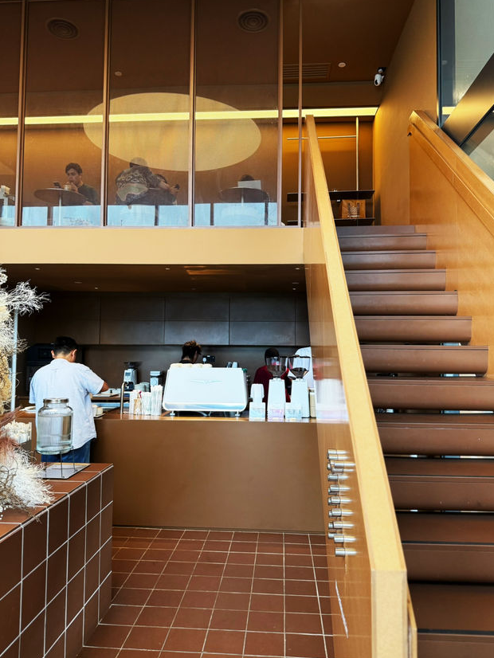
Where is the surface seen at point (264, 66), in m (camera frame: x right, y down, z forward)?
(0.17, -2.54, 5.10)

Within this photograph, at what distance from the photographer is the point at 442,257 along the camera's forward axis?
3.73 metres

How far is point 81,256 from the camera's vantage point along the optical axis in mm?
4926

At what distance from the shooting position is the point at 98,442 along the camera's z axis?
4.36 meters

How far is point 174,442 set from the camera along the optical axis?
4.32 metres

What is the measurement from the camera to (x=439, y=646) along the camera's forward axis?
155 cm

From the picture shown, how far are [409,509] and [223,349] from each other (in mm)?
5937

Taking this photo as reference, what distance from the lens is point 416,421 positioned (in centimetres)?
249

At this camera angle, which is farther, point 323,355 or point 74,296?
point 74,296

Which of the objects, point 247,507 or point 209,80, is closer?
point 247,507

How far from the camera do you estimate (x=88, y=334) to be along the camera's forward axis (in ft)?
25.5

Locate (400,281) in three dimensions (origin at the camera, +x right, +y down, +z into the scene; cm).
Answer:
(104, -32, 357)

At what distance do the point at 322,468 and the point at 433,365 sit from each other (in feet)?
2.72

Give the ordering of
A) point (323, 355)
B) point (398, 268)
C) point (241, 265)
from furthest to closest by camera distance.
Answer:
point (241, 265)
point (398, 268)
point (323, 355)

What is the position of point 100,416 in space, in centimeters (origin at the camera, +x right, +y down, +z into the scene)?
(-123, 73, 443)

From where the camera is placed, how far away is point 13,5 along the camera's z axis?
17.5 ft

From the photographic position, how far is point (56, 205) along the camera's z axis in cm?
503

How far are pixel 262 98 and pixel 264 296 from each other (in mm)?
3060

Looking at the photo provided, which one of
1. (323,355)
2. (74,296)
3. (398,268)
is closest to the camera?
(323,355)

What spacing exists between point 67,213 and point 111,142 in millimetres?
803

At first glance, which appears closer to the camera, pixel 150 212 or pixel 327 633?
pixel 327 633

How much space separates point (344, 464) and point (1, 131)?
16.6 feet

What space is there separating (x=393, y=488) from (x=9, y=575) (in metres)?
1.44
